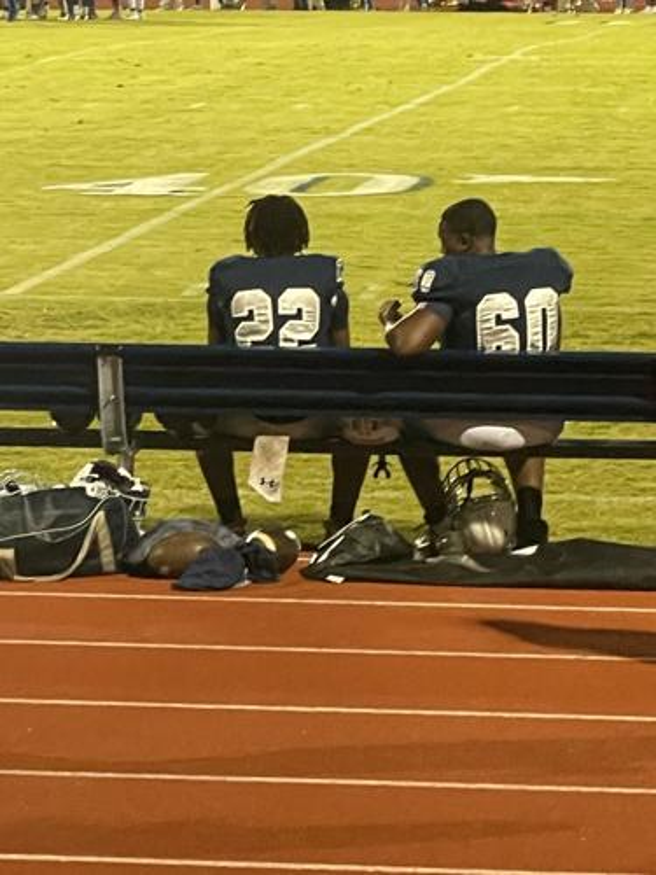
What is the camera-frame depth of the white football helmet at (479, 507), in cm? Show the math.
Opposite edges: (478, 458), (478, 555)
Real size across the view ≈ 35.1 cm
Size in pixels = 555 - 458 = 97 px
Focal length ≈ 2640 px
Depth = focal length · real size / size in pixels = 2640 · 35.1 / 97 = 955.3 cm
